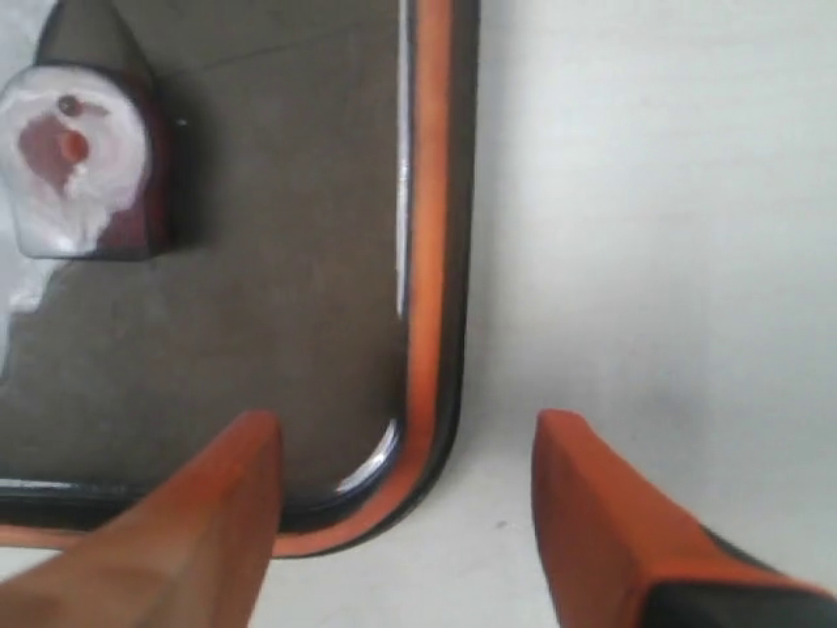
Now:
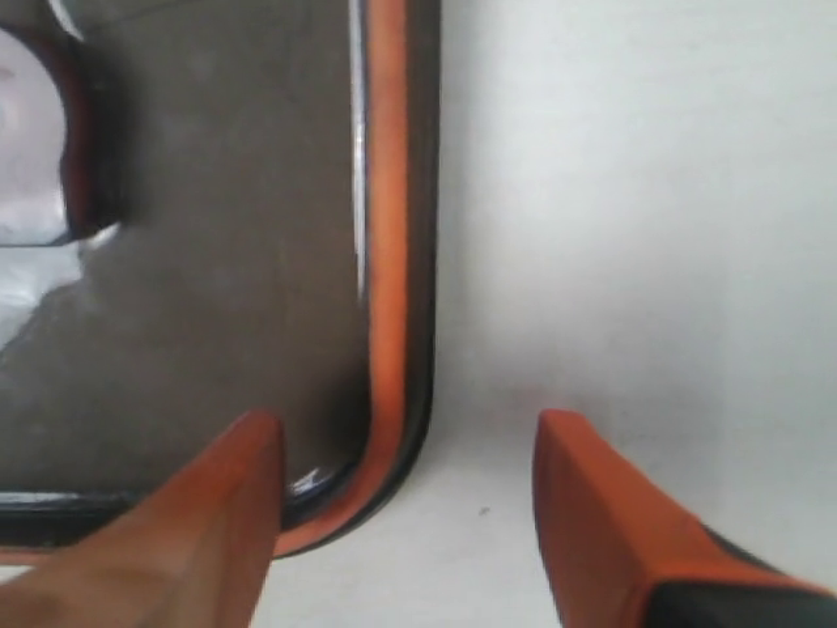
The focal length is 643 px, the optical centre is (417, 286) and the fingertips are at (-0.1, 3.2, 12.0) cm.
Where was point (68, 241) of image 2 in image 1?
[144, 258]
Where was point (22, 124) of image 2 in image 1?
[112, 154]
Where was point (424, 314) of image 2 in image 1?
[456, 332]
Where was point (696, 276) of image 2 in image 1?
[692, 302]
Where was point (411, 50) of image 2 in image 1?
[452, 107]
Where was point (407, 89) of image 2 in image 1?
[448, 141]
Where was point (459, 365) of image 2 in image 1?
[484, 384]
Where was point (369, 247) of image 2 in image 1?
[410, 273]
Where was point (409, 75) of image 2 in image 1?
[451, 128]
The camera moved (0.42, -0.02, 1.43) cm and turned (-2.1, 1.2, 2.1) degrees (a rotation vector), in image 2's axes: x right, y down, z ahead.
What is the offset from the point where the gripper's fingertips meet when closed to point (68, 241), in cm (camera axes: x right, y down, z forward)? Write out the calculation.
Same point in image 1: (144, 258)
Lens distortion: small
With the camera's turn undone = (144, 258) rotated by (2.1, -1.2, -2.1) degrees = (126, 244)
Parallax in x = 126 - 68 = 58 px
Pixels from centre = 126 - 417 = -291 px
Depth = (focal length * move right - pixels from centre * move ahead) / parallax = (643 * 0.42 - (-291) * 1.43) / 58 = (270.06 - (-416.13)) / 58 = 686.19 / 58 = 11.8 cm
Right of the camera = (x - centre x) * depth / focal length = (68 - 417) * 11.8 / 643 = -6.4 cm
Down from the camera = (y - centre y) * depth / focal length = (241 - 286) * 11.8 / 643 = -0.8 cm
From the fingertips = (right, down, depth) - fingertips = (-6.4, -0.8, 11.8) - (-0.1, 3.2, 12.0) = (-6.3, -4.0, -0.2) cm
Between the fingers? no
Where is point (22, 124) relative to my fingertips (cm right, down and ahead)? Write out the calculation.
Same point in image 1: (112, 154)
Lens distortion: small
With the camera's turn undone = (112, 154) rotated by (2.1, -1.2, -2.1) degrees = (88, 140)
Parallax in x = 88 - 22 = 66 px
Pixels from centre = 88 - 417 = -329 px
Depth = (focal length * move right - pixels from centre * move ahead) / parallax = (643 * 0.42 - (-329) * 1.43) / 66 = (270.06 - (-470.47)) / 66 = 740.53 / 66 = 11.2 cm
Right of the camera = (x - centre x) * depth / focal length = (22 - 417) * 11.2 / 643 = -6.9 cm
Down from the camera = (y - centre y) * depth / focal length = (124 - 286) * 11.2 / 643 = -2.8 cm
From the fingertips = (right, down, depth) - fingertips = (-6.9, -2.8, 11.2) - (-0.1, 3.2, 12.0) = (-6.8, -6.0, -0.8) cm
Between the fingers? no
